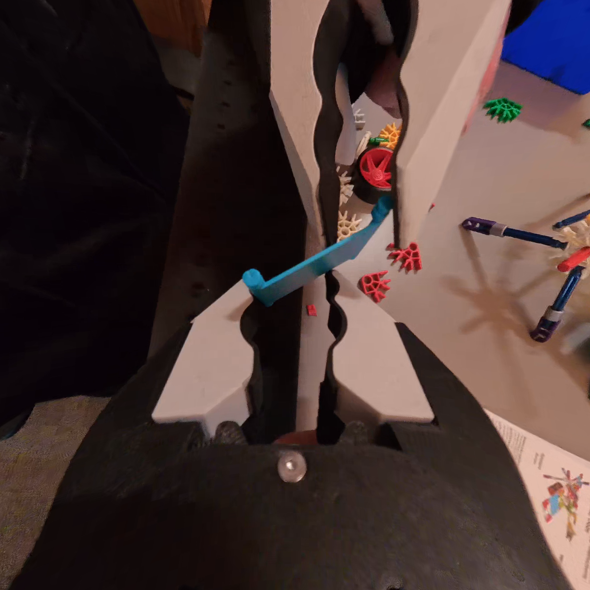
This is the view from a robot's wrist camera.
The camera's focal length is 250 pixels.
**Question:** The surface at (268, 104) nearer to the lens than the surface at (38, 519)?
**Answer:** Yes

**Question:** What's the distance from my viewpoint to the surface at (7, 405)?
**Answer:** 6.6 in

**Question:** Need depth of the surface at (82, 19) from the camera.
**Answer:** 5.6 in

**Question:** Check the photo: how much farther is the surface at (512, 205) than the surface at (145, 446)?
**Answer:** 6.9 in

